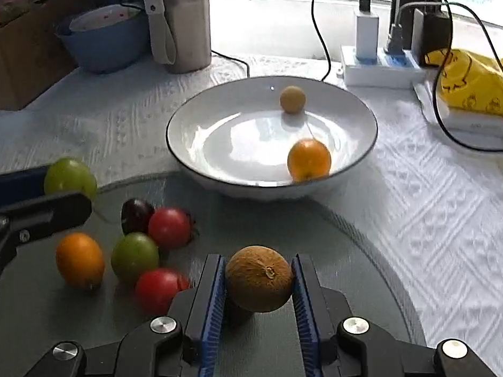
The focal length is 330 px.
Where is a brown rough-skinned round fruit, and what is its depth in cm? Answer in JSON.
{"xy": [260, 277], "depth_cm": 10.7}
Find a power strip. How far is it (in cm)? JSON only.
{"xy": [385, 63], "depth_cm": 35.6}
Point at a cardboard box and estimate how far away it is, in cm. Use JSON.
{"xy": [6, 52], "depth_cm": 33.5}
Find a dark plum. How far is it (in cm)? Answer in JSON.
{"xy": [136, 213], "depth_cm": 20.6}
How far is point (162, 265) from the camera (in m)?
0.203
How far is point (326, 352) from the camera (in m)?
0.070
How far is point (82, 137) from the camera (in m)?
0.325
